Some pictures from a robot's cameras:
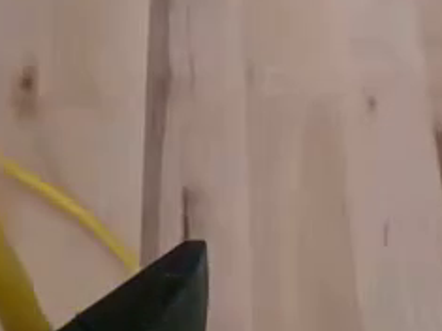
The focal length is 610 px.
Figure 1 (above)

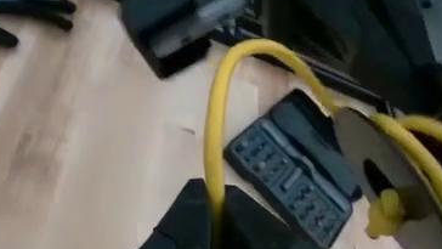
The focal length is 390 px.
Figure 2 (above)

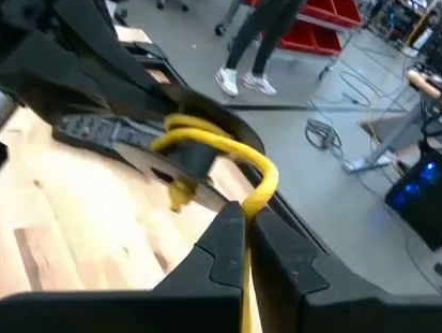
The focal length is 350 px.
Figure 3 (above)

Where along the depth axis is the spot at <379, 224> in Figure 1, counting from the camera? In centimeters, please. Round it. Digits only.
26
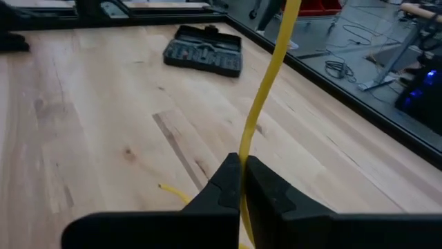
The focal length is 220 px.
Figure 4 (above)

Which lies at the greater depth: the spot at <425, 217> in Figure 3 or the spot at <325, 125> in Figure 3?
spot at <325, 125> in Figure 3
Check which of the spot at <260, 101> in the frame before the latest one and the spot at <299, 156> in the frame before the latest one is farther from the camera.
spot at <260, 101> in the frame before the latest one
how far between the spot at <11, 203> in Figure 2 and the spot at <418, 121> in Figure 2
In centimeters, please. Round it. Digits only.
31
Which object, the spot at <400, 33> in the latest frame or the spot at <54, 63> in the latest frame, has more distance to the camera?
spot at <400, 33> in the latest frame
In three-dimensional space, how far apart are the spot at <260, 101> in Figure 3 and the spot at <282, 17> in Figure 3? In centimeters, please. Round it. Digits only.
64
